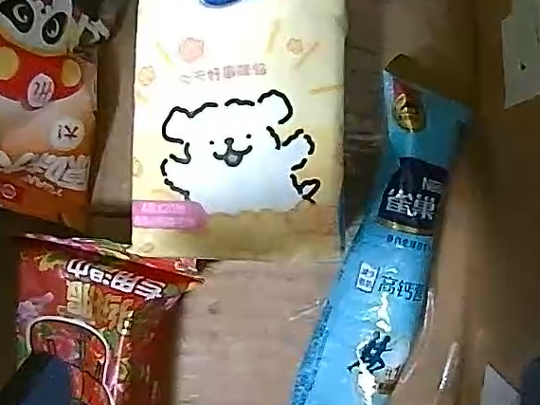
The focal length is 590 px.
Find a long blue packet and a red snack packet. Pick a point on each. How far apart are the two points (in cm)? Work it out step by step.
Long blue packet: at (369, 323), depth ≈ 17.7 cm
Red snack packet: at (96, 306), depth ≈ 18.2 cm
Offset in the image plane ≈ 8.9 cm
Depth offset = 18.2 - 17.7 = 0.5 cm
Total distance = sqrt(offset in the image plane^2 + depth offset^2) = sqrt(8.9^2 + 0.5^2) = 8.9 cm
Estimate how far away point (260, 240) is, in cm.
16.1
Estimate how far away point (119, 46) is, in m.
0.211
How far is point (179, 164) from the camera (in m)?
0.161
